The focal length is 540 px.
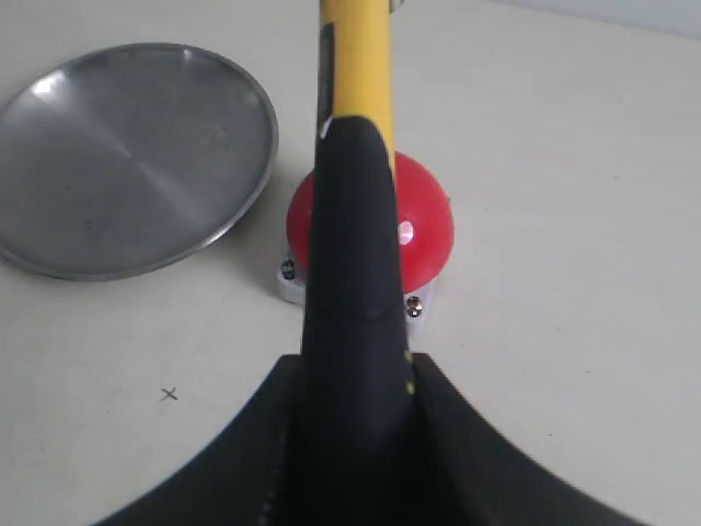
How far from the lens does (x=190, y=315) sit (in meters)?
0.323

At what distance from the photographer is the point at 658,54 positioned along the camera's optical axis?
1.429 ft

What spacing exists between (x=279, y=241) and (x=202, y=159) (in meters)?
0.092

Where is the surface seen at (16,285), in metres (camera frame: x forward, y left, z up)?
(0.338, 0.205, -0.027)

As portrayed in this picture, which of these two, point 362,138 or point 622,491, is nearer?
point 362,138

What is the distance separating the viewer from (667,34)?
44.5cm

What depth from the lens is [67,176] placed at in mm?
376

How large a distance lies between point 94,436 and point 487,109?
1.101 feet

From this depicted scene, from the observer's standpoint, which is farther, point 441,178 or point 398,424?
point 441,178

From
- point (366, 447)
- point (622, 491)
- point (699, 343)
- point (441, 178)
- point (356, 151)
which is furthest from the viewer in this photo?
point (441, 178)

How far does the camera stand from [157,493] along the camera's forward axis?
68mm

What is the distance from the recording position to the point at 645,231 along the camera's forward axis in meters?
0.345

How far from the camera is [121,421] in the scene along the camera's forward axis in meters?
0.291

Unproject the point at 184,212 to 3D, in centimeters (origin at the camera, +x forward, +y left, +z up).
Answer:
(36.2, 11.0, 2.0)

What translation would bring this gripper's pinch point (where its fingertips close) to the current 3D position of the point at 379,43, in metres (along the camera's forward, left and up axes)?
(0.008, -0.006, 0.080)

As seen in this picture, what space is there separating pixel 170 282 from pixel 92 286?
48mm

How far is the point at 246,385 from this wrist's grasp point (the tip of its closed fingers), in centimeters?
19.4

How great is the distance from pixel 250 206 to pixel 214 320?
7.4 cm

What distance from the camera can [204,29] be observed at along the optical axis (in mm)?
467

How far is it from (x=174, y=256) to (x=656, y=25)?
16.38 inches

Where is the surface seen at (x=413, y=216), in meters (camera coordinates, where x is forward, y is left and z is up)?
(0.279, -0.034, 0.013)

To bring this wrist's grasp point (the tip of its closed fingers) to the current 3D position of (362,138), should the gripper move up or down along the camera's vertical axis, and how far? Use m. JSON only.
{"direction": "up", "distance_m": 0.055}

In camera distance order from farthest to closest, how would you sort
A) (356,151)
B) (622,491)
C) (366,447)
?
1. (622,491)
2. (356,151)
3. (366,447)

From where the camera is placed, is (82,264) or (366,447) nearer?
(366,447)

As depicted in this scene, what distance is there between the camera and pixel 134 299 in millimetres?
330

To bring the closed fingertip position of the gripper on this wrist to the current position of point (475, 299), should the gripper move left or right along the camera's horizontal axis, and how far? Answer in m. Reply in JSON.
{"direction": "right", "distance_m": 0.074}

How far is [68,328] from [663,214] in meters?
0.376
